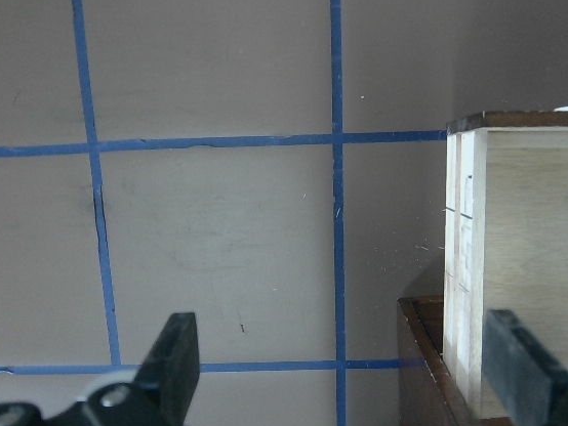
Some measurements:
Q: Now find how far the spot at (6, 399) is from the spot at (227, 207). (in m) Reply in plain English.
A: The direct distance between the spot at (227, 207) and the spot at (6, 399) works out to 0.323m.
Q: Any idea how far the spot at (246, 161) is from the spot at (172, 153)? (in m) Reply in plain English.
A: The spot at (246, 161) and the spot at (172, 153) are 0.072m apart.
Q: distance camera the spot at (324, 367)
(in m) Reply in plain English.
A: The spot at (324, 367) is at a depth of 0.502m.
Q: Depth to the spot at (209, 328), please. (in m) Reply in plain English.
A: The distance from the camera to the spot at (209, 328) is 0.501m.
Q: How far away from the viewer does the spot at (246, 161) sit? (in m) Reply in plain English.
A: The spot at (246, 161) has a depth from the camera of 0.464m.
